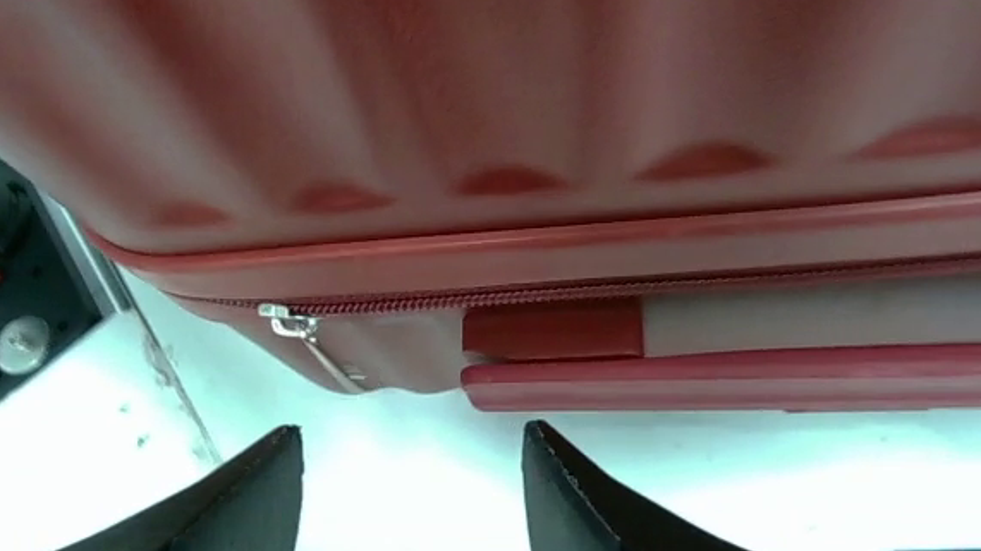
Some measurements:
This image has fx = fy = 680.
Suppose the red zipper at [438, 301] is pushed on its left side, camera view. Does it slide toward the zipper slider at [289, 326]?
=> No
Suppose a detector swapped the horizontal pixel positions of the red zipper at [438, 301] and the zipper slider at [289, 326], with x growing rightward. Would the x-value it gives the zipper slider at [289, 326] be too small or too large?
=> Too large
